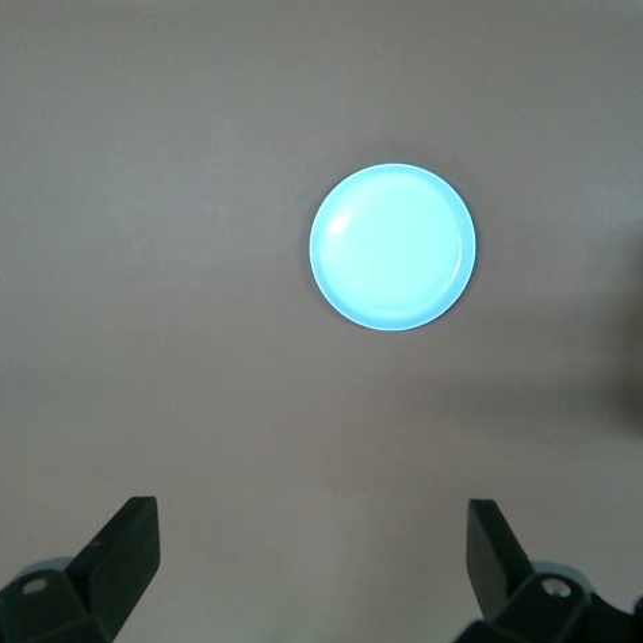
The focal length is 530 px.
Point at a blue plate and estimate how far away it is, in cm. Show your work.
Position in the image: (391, 245)
Endpoints: (309, 247), (475, 247)
Span in pixels = 475 - 309 = 166 px
Actual span: about 18.7 cm
Depth = focal length * actual span / span in pixels = 530 * 18.7 / 166 = 59.7 cm
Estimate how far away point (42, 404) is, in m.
0.668
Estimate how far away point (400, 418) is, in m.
0.635
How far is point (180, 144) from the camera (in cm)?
60.8
